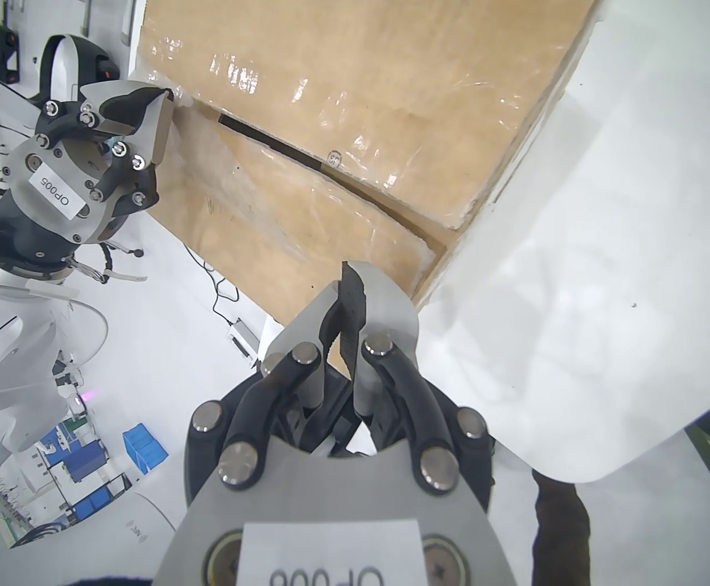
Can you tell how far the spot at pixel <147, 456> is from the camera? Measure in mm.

Approximately 2651 millimetres.

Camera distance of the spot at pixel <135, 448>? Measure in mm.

About 2690 millimetres.

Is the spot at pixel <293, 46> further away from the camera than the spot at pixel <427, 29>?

yes

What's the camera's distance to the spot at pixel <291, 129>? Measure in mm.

Estimated at 152 millimetres.

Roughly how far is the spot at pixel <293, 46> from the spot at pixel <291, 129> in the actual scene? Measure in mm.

About 42 millimetres, straight-line.

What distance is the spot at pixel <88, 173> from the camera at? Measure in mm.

That's 170 millimetres.

